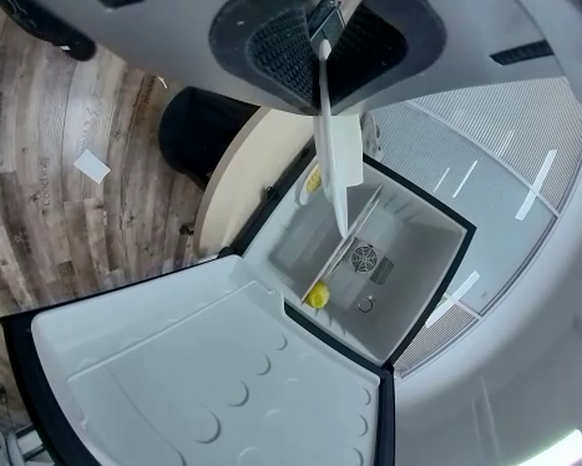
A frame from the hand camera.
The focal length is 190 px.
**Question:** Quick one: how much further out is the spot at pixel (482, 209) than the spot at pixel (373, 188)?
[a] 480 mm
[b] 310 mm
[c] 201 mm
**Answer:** [a] 480 mm

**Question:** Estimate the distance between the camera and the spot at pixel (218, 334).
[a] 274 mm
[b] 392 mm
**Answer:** [a] 274 mm

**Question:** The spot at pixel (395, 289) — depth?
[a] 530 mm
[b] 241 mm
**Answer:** [a] 530 mm

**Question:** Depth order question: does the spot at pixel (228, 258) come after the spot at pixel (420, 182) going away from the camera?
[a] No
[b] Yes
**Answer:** [a] No

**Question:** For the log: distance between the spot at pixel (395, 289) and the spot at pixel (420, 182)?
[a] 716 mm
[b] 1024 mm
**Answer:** [b] 1024 mm

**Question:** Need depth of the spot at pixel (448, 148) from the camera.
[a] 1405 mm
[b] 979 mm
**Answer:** [b] 979 mm

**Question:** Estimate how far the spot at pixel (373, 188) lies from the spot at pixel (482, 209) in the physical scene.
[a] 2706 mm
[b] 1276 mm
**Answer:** [b] 1276 mm

